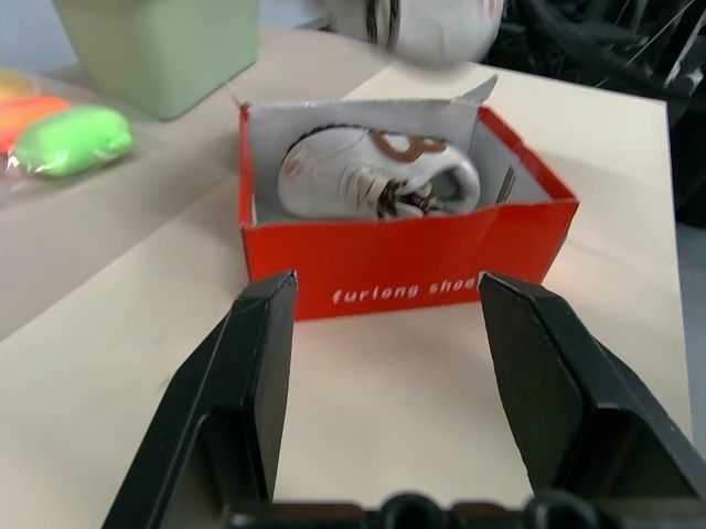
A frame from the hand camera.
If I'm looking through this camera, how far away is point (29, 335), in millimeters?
265 mm
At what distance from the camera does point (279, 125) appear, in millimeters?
344 mm
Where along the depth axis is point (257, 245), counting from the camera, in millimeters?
221 mm
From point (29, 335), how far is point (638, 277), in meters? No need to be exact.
0.41 m
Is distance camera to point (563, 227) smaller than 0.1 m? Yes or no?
no
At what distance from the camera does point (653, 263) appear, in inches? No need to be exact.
13 in
